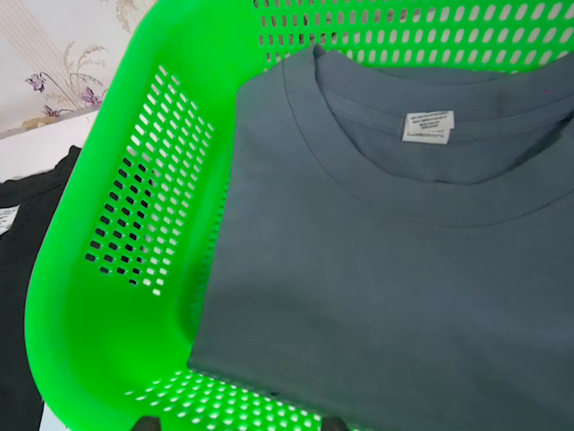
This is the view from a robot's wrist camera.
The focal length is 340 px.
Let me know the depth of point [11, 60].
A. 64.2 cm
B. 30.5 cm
B.
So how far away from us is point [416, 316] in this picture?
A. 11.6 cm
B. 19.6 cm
B.
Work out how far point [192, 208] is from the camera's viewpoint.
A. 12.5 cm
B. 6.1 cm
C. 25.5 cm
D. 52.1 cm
C.
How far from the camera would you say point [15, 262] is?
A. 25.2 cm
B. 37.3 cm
A.
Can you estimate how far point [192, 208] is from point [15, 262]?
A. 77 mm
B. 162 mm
B.
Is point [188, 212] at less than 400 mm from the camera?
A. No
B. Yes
B.
